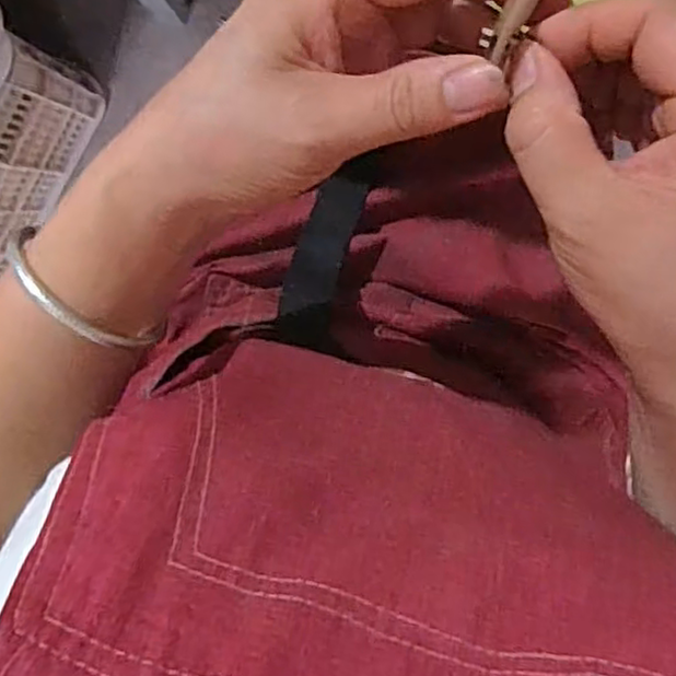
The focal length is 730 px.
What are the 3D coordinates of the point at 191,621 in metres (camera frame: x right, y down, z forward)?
(-0.039, 0.076, 0.206)

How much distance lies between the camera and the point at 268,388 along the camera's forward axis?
28.5 centimetres

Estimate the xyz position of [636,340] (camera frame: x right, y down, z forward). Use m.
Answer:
(0.099, 0.000, 0.238)

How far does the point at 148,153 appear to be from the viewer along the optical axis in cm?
24.7

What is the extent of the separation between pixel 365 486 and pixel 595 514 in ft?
0.28

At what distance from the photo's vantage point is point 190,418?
0.838 feet

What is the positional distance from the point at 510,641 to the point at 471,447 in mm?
84

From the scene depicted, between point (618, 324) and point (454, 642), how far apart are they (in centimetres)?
11.1

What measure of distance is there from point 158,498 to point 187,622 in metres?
0.04

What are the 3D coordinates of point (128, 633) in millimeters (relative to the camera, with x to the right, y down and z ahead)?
(-54, 76, 199)

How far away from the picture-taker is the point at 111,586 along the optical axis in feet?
0.67

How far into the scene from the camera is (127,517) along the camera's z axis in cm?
22.1

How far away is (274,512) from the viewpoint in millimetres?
239

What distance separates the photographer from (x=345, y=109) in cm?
22.9

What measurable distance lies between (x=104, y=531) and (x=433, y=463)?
0.12m

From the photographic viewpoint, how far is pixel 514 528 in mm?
256

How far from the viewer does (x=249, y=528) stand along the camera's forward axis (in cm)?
23.2

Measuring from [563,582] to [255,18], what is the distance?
0.677ft
